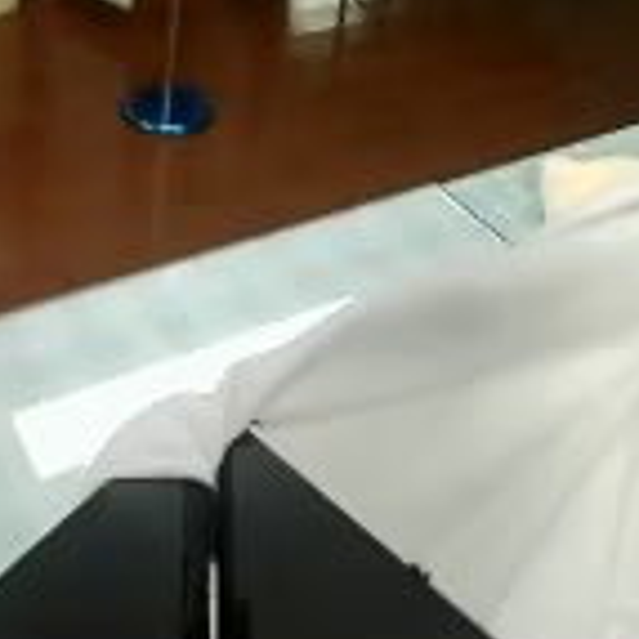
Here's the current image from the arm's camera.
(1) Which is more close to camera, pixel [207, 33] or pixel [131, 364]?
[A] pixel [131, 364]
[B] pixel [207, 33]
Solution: A
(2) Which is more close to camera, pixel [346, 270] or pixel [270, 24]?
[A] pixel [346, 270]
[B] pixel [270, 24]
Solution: A
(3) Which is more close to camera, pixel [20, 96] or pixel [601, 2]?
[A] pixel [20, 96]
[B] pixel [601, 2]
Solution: A
